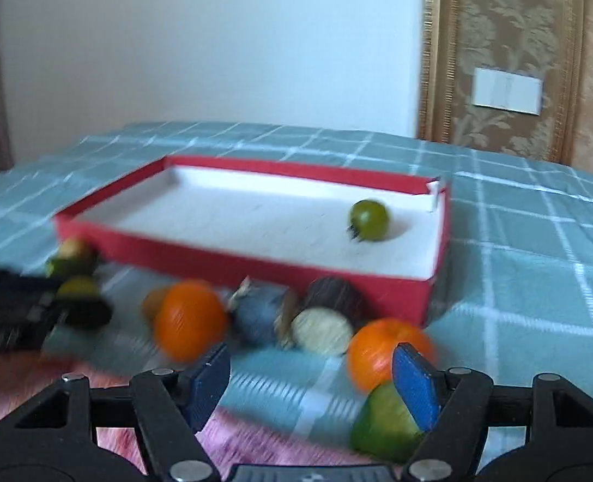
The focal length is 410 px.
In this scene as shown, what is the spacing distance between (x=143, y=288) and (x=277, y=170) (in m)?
0.203

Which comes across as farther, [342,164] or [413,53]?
[413,53]

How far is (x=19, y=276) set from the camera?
207mm

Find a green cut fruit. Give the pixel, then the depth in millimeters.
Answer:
[384, 422], 146 millimeters

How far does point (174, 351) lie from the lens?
0.198 metres

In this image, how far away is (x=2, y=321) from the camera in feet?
0.448

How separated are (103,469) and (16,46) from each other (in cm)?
134.9

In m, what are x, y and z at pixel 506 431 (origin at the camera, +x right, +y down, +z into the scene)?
(0.098, 0.088, 0.156)

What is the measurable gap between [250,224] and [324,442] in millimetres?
230

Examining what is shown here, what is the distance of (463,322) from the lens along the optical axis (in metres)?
0.240

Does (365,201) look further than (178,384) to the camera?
Yes

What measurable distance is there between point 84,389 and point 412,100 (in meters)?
0.948

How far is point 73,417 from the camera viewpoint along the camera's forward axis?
6.6 centimetres

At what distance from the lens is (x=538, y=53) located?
2.460 feet

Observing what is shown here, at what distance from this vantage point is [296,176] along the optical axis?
0.419 metres

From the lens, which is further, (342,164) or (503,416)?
(342,164)

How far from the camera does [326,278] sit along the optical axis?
23.0 centimetres

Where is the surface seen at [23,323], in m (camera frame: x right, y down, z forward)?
(-0.119, 0.035, 0.146)
